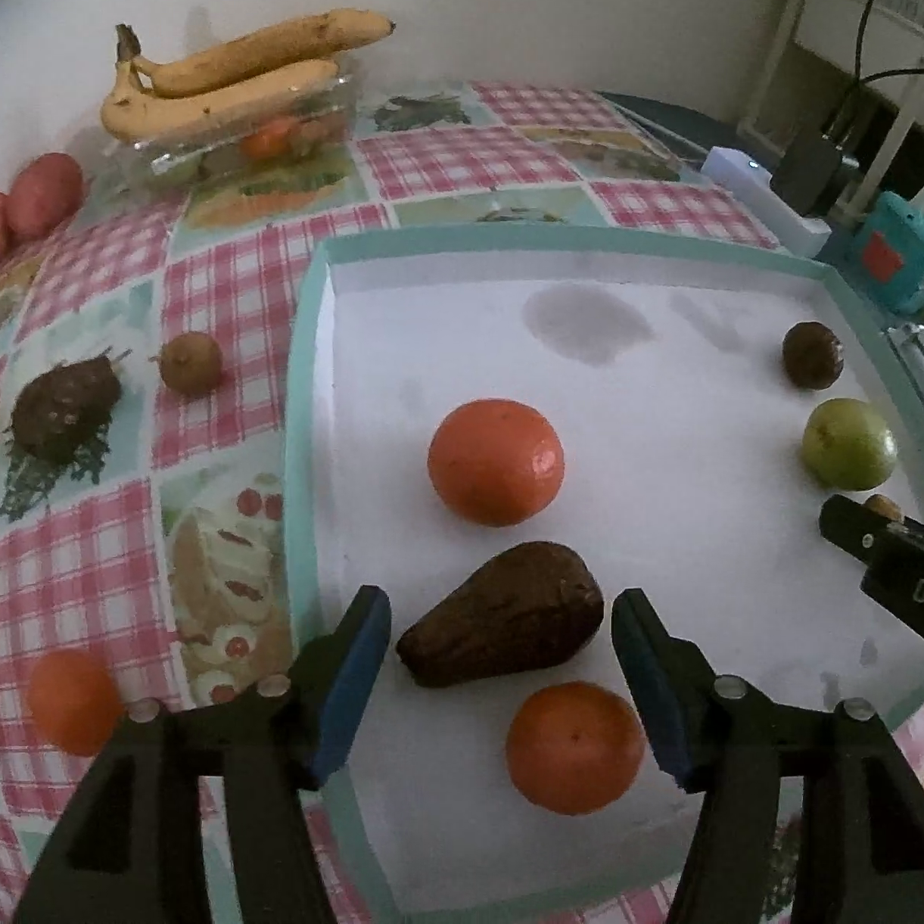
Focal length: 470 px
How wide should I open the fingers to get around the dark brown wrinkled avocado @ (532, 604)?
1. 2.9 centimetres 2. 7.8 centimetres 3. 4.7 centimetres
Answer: 1. 2.9 centimetres
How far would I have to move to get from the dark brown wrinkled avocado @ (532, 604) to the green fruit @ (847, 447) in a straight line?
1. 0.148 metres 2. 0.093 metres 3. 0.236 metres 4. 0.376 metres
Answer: 1. 0.148 metres
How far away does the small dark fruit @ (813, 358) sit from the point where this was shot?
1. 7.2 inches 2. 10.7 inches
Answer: 1. 7.2 inches
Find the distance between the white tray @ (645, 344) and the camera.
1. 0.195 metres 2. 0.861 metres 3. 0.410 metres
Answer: 1. 0.195 metres
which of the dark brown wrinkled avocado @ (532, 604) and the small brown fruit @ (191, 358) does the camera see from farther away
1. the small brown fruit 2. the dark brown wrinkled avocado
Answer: 1. the small brown fruit
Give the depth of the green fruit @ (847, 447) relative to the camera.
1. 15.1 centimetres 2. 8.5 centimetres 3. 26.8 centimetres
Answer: 1. 15.1 centimetres
